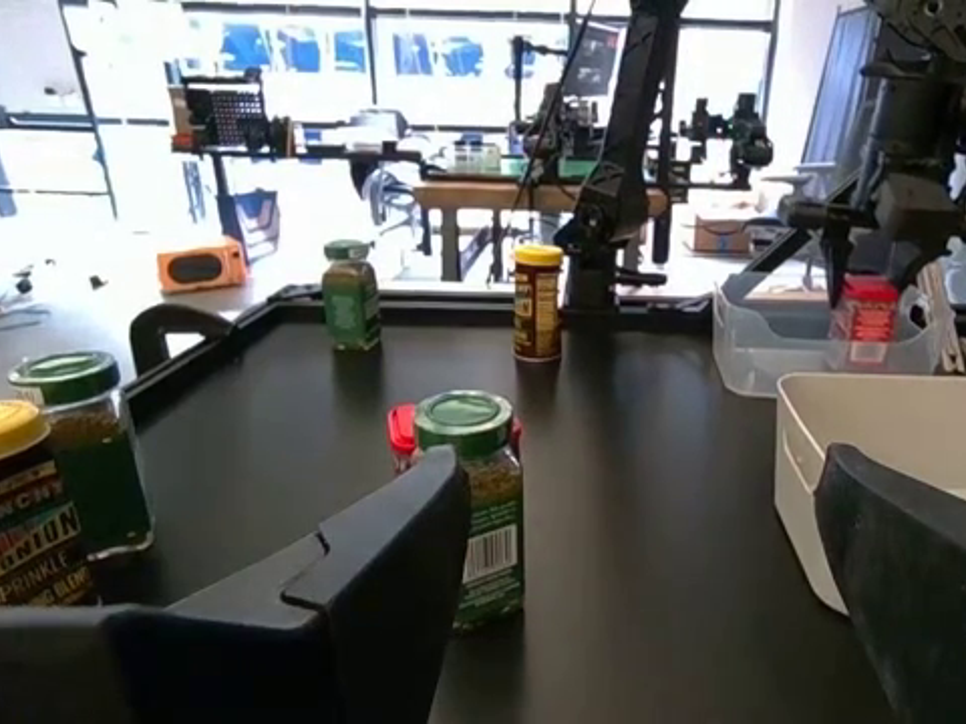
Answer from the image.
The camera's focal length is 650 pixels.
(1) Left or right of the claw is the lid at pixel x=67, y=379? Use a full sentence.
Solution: In the photo, the lid at pixel x=67, y=379 is found to the left of the gripper.
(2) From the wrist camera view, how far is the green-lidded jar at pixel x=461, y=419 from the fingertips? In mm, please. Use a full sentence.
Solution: Right now, the green-lidded jar at pixel x=461, y=419 is 212 mm from the gripper tips.
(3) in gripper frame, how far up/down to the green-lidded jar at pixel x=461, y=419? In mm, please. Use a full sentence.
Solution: In the tool frame, the vertical correction needed to align with the green-lidded jar at pixel x=461, y=419 is 73 mm down.
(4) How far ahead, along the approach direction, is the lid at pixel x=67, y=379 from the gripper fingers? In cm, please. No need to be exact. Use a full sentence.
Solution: Along where the gripper points, the separation between its tips and the lid at pixel x=67, y=379 is 21 cm.
